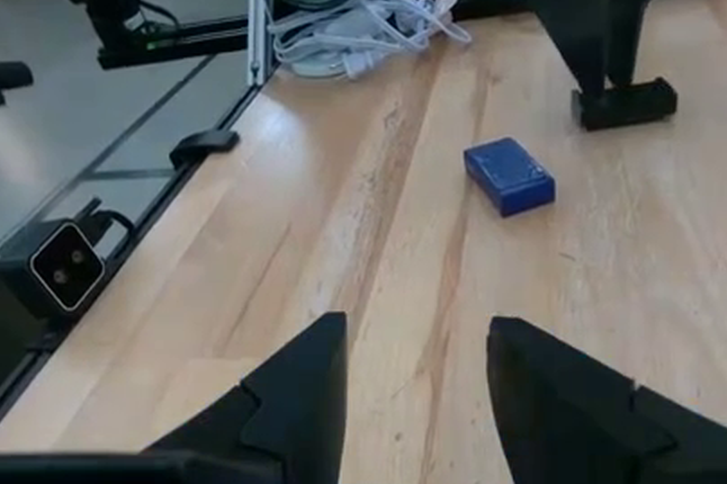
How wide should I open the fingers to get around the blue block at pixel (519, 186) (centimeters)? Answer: 4 cm
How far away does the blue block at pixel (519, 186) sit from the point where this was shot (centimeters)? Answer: 34 cm
